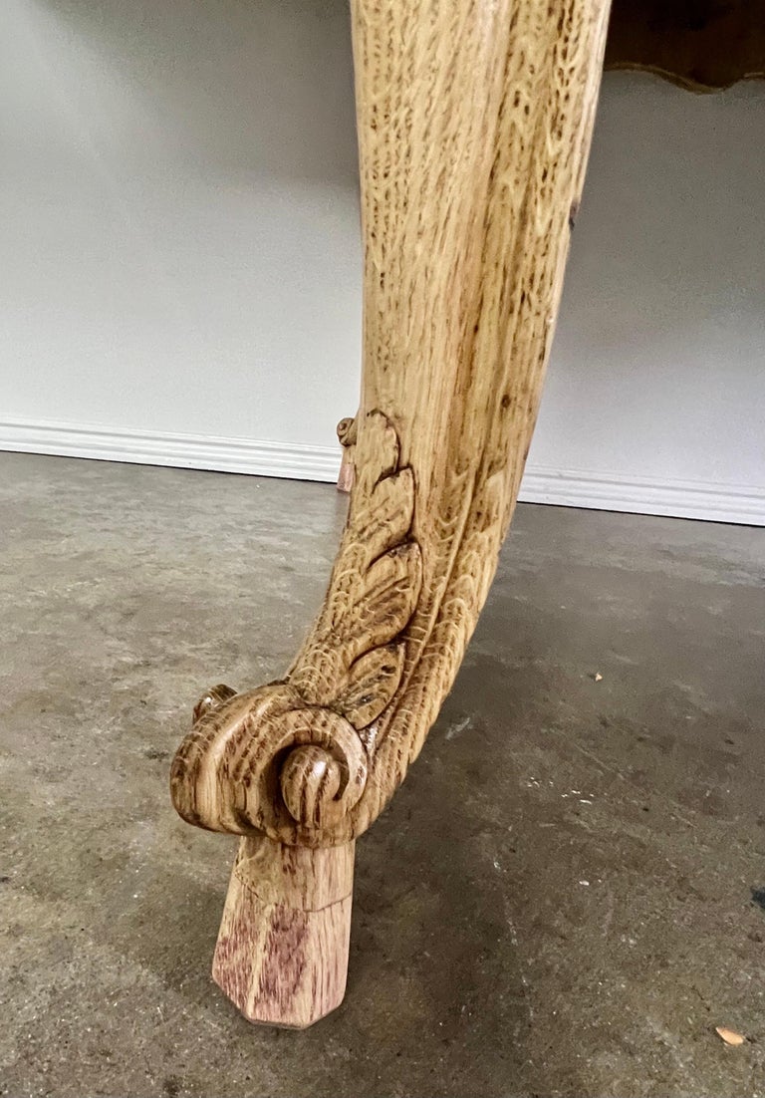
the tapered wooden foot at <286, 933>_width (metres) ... 0.04
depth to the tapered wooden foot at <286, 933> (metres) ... 0.31
